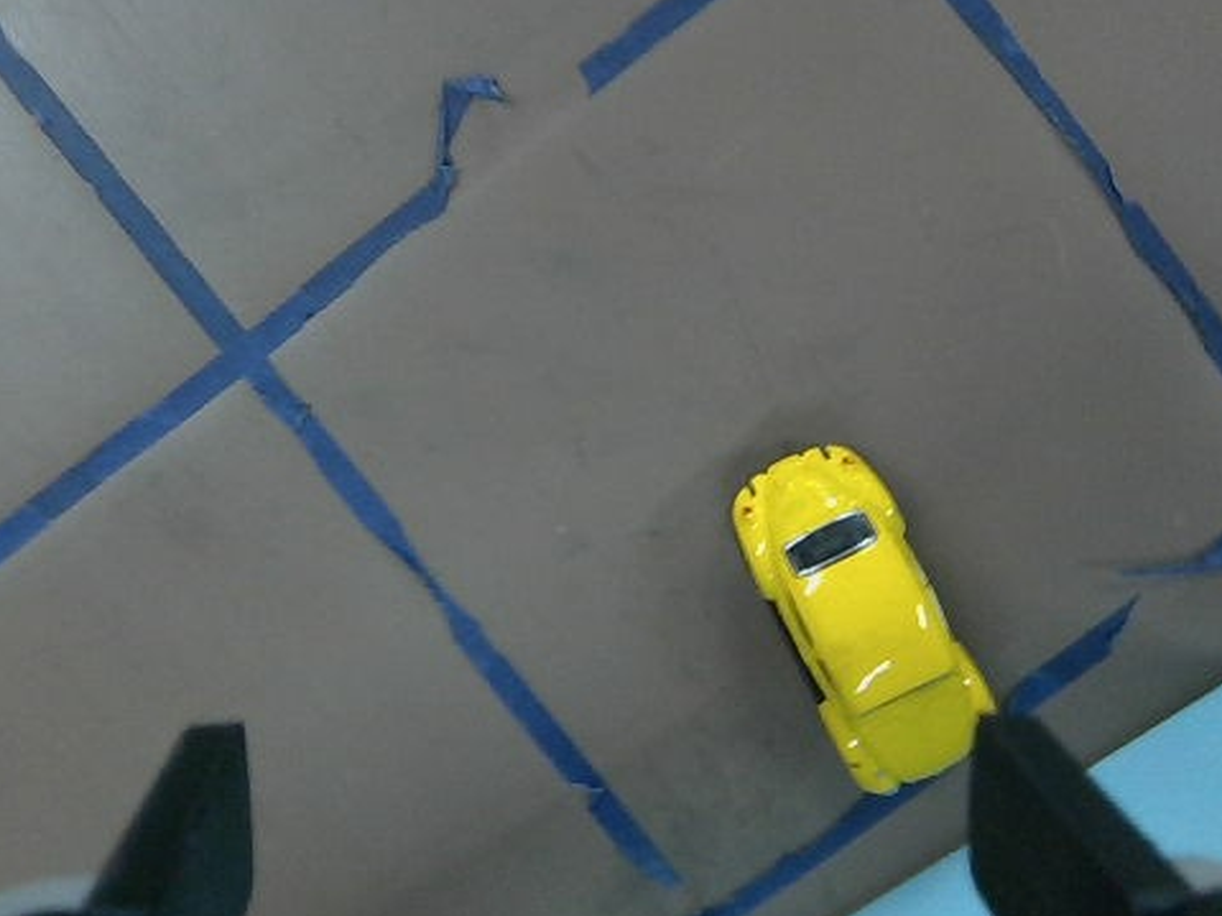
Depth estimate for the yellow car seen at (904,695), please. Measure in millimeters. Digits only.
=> 339
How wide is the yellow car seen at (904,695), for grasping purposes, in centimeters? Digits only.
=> 4.3
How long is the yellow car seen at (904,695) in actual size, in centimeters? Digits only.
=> 10.2
